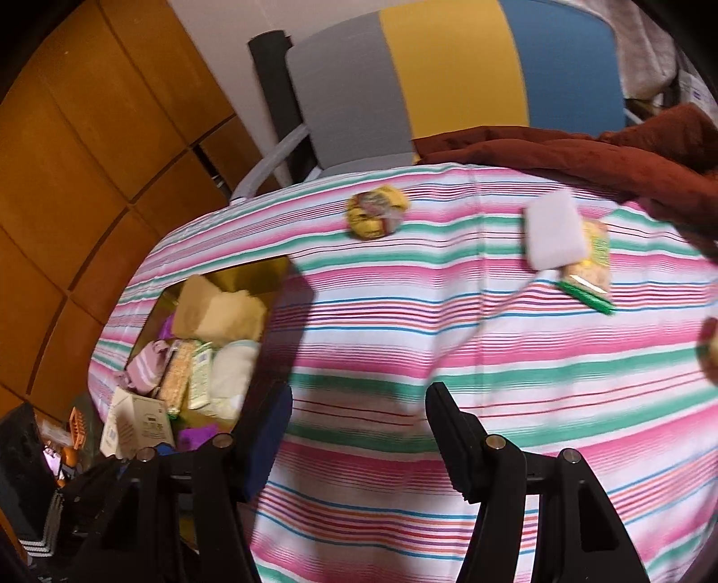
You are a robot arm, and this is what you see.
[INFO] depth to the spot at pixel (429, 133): 705 mm
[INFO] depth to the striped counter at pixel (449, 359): 193 mm
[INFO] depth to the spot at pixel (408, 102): 642 mm
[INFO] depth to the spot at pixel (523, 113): 530 mm
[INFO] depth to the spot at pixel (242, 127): 1088 mm
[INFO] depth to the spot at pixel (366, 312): 246 mm
